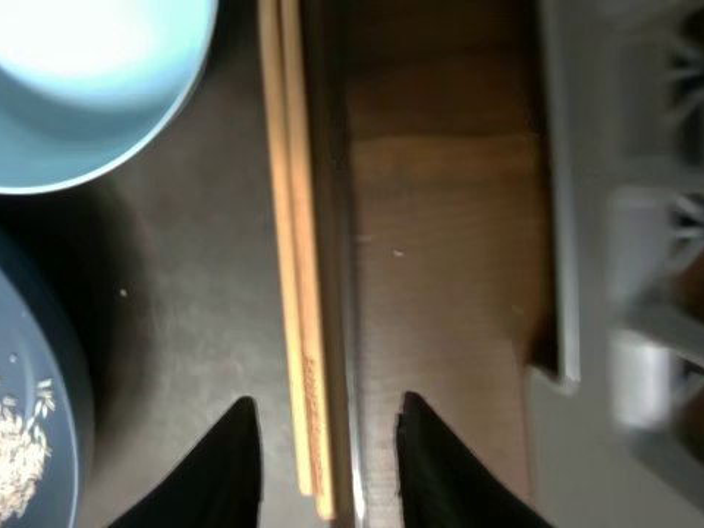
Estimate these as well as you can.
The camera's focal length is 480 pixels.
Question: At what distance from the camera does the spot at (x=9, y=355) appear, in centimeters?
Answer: 18.0 centimeters.

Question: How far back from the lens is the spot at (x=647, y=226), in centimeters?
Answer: 13.0 centimeters.

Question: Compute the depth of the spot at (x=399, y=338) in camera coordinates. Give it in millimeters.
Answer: 197 millimeters.

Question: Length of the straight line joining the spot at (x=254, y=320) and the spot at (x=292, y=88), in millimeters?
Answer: 90 millimeters.

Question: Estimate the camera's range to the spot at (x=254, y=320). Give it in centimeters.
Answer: 19.0 centimeters.

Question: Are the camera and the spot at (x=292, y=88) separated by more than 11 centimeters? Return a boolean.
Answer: True

